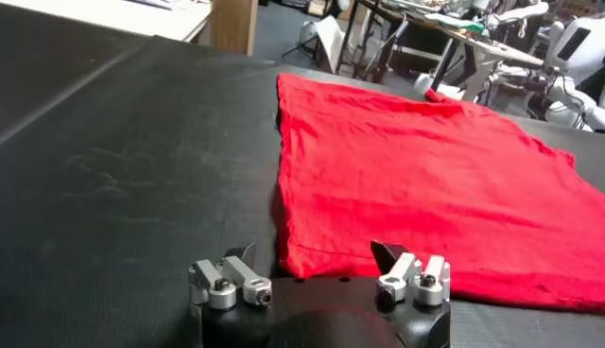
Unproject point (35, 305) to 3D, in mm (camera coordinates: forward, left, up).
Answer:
(173, 150, -73)

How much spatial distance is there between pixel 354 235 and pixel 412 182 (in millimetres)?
133

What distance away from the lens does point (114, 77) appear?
41.2cm

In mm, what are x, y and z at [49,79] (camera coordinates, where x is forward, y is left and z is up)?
(369, 304, 114)

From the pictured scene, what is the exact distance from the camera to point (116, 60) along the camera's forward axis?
0.454 metres

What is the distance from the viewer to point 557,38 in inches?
68.69

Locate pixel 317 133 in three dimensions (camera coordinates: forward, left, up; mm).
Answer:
(408, -19, 54)

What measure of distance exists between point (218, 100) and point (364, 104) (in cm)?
24.2

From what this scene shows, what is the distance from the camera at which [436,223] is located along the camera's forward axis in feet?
1.035

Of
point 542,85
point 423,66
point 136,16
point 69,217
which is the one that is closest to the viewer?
point 69,217

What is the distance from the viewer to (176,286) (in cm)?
20.1

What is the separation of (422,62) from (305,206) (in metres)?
3.970

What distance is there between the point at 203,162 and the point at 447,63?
239.9cm

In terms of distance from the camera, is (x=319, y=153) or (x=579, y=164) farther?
(x=579, y=164)

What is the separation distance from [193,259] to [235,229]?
0.043 meters

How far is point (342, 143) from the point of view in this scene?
406 mm

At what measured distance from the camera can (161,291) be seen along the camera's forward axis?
0.196 metres

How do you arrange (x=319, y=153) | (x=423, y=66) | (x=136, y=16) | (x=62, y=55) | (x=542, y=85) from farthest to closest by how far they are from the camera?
(x=423, y=66) → (x=542, y=85) → (x=136, y=16) → (x=62, y=55) → (x=319, y=153)

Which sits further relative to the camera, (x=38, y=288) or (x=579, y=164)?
(x=579, y=164)

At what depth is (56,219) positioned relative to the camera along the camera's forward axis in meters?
0.219

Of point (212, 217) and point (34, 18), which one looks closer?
point (212, 217)

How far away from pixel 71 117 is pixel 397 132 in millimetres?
412

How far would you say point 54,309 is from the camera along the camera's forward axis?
0.173 metres
